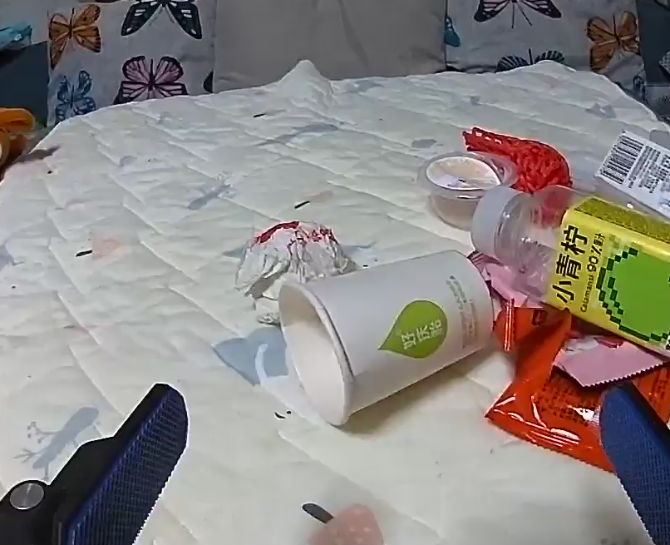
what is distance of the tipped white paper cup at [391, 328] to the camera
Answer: 0.201 metres
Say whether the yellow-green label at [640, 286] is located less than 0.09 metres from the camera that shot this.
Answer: Nope
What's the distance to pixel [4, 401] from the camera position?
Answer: 0.256 metres
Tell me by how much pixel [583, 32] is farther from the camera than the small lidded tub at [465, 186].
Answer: 0.755 metres
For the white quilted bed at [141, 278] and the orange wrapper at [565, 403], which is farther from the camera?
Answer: The white quilted bed
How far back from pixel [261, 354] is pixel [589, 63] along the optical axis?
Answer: 0.823 metres
